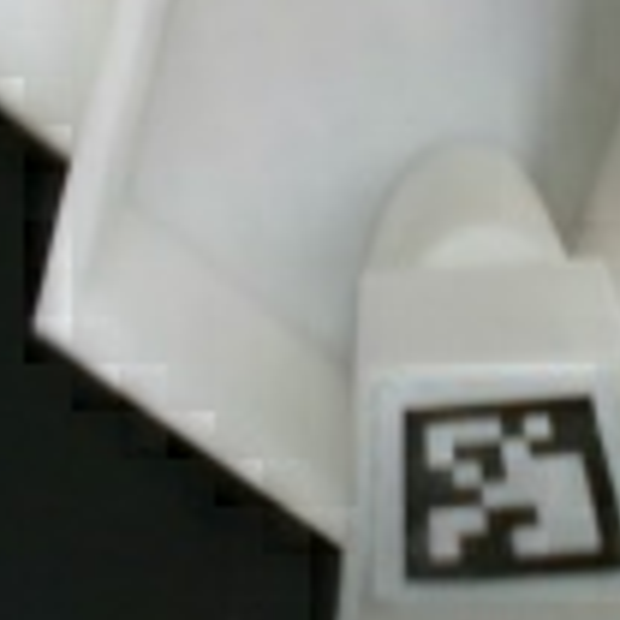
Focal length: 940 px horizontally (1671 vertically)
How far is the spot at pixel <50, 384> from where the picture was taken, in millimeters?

approx. 156 millimeters

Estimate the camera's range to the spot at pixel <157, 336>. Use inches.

approx. 5.1 inches

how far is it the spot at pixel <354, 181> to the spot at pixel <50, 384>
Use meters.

approx. 0.051 meters

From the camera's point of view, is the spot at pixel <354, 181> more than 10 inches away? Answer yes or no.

no

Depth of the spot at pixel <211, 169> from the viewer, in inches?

approx. 5.8 inches

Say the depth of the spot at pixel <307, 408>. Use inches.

approx. 5.5 inches

